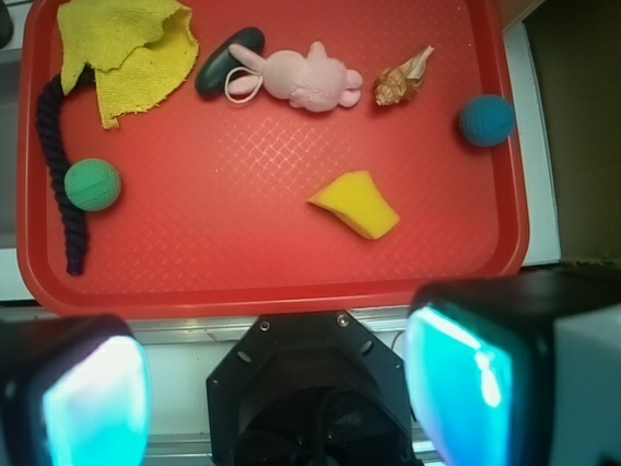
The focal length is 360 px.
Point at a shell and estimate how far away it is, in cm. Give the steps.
Location: (401, 80)
Endpoints: (399, 66), (414, 93)
Span in the image = sqrt((414 - 399)^2 + (93 - 66)^2) = 31 px
Physical span ≈ 2.3 cm
Depth = focal length * physical span / span in the image = 360 * 2.3 / 31 = 26.7 cm
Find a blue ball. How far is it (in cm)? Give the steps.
Location: (489, 119)
Endpoints: (458, 120), (515, 120)
Span in the image = 515 - 458 = 57 px
Physical span ≈ 4.1 cm
Depth = focal length * physical span / span in the image = 360 * 4.1 / 57 = 25.9 cm
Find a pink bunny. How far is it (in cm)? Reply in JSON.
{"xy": [308, 78], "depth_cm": 26.3}
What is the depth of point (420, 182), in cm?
29.0
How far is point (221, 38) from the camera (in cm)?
29.7
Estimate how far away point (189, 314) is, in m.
0.268
